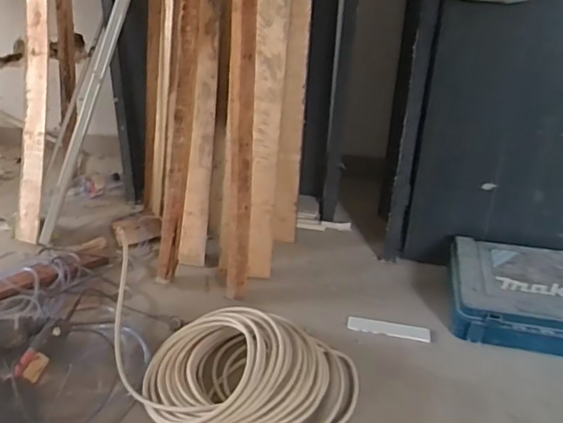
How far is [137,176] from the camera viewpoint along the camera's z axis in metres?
1.770

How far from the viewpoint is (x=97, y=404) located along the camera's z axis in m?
1.101

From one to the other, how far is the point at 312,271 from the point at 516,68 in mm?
710

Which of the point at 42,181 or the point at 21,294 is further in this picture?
the point at 42,181

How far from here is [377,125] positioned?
172.1 centimetres

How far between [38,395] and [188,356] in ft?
1.131

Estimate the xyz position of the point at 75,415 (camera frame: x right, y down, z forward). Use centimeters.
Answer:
(-45.4, 44.7, 108.2)

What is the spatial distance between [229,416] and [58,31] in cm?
131.5

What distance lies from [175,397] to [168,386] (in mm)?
34

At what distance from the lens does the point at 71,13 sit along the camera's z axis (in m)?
1.659

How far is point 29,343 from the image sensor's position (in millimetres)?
1178

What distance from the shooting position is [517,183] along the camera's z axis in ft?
4.582

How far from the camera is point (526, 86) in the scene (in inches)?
52.59

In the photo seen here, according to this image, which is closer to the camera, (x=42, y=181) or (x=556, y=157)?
(x=556, y=157)

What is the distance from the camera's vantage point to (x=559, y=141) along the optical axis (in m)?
1.334

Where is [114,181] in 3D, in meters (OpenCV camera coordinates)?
(-0.639, -0.108, 1.908)

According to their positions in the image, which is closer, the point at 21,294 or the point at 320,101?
the point at 21,294

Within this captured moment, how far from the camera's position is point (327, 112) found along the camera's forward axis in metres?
1.643

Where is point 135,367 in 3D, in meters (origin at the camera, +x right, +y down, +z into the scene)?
(-0.352, 0.372, 1.196)

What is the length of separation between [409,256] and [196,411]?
779mm

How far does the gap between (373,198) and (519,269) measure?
53.0 cm
